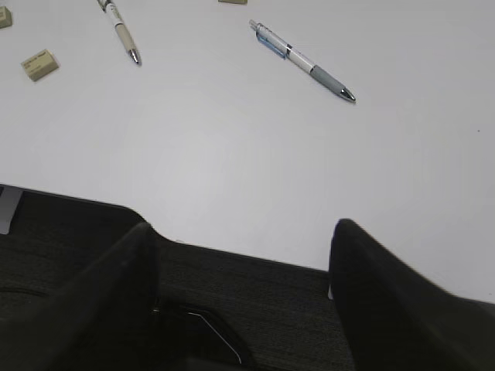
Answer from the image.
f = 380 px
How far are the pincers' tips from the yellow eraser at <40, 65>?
395 millimetres.
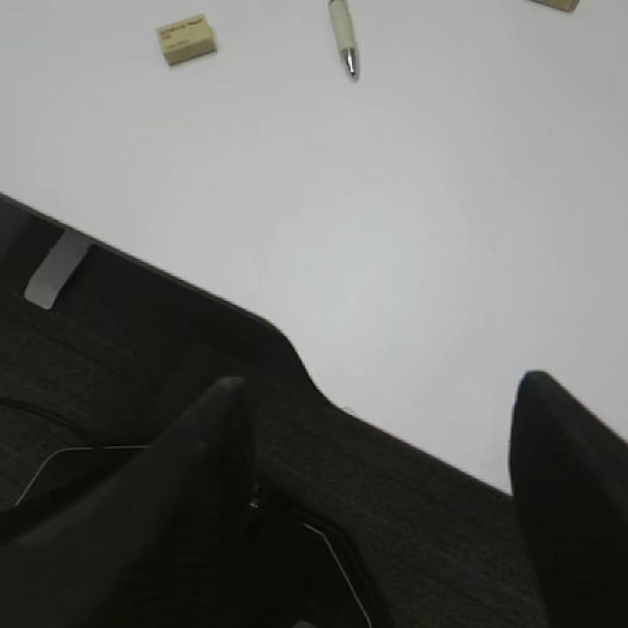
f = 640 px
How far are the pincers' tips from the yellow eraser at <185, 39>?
347 millimetres.
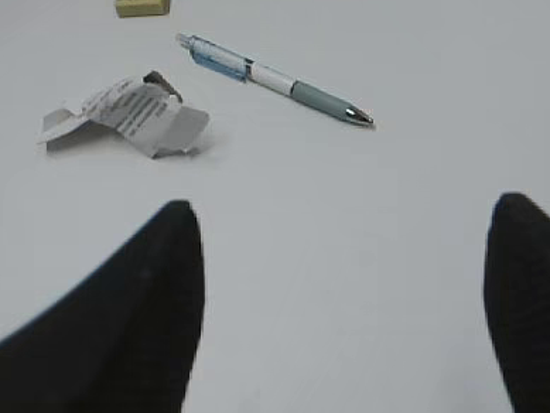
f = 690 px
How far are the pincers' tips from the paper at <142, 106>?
294 millimetres.
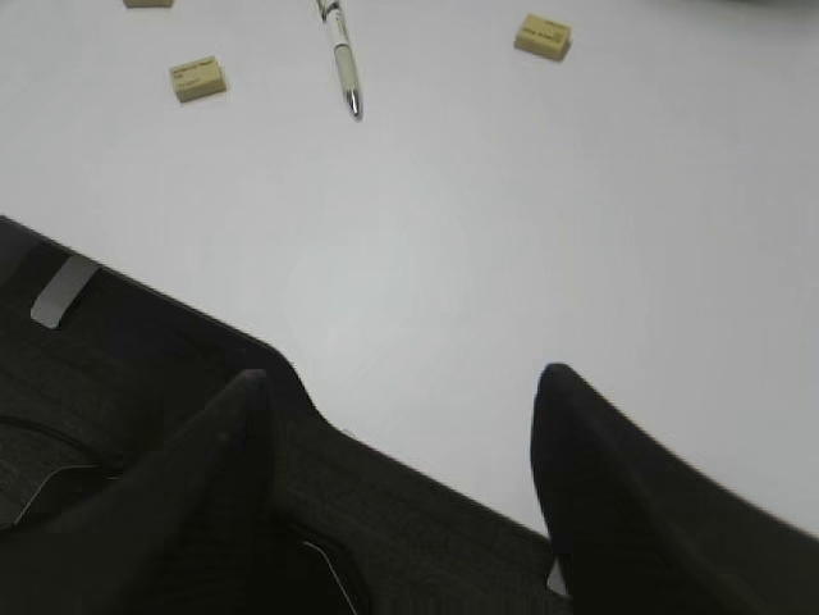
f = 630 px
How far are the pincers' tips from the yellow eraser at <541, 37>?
360 millimetres.
